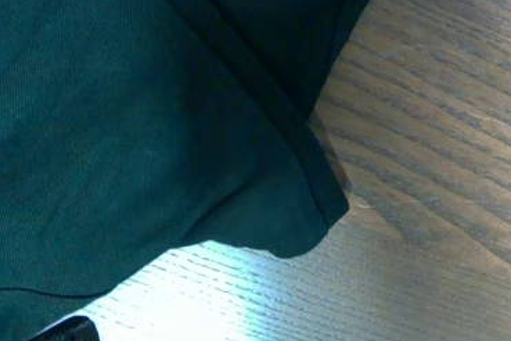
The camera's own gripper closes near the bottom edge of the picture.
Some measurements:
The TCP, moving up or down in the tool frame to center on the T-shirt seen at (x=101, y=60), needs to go 3.6 centimeters up.
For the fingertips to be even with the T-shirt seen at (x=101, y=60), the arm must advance 11.0 centimeters.
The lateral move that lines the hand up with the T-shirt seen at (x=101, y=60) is 8.4 centimeters to the left.
